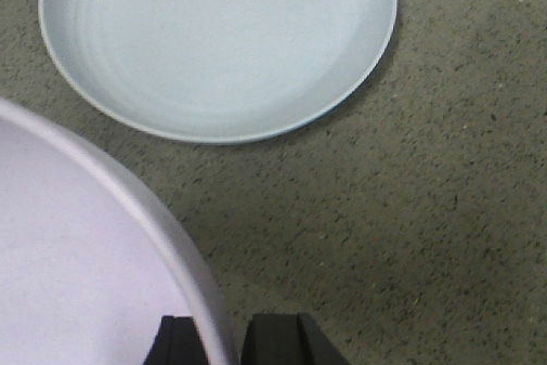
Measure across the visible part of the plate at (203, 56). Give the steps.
Actual span ≈ 19.4 cm
Opposite edges: (51, 56), (380, 56)
Apparent span = 380 - 51 = 329 px
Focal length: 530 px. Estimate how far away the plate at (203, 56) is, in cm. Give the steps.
Depth = focal length × actual span / apparent span = 530 × 19.4 / 329 = 31.3 cm
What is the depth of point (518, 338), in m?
0.281
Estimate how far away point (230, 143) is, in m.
0.302
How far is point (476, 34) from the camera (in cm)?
36.0
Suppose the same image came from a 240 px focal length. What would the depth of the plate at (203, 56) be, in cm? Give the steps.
Depth = focal length × actual span / apparent span = 240 × 19.4 / 329 = 14.2 cm
